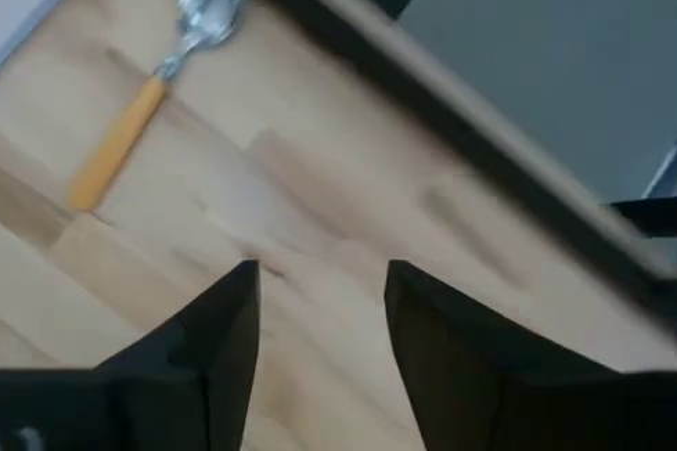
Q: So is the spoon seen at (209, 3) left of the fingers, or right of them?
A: left
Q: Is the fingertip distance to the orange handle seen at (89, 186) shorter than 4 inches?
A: nope
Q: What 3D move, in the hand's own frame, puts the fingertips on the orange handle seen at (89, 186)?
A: 5.1 inches left; 1.3 inches down; 6.8 inches forward
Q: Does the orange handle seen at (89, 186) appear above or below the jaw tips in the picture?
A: above
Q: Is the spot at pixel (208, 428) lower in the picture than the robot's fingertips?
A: yep
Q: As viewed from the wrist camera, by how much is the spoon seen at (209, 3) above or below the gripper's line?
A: 3.0 inches up
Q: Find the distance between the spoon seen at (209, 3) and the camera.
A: approximately 11.6 inches
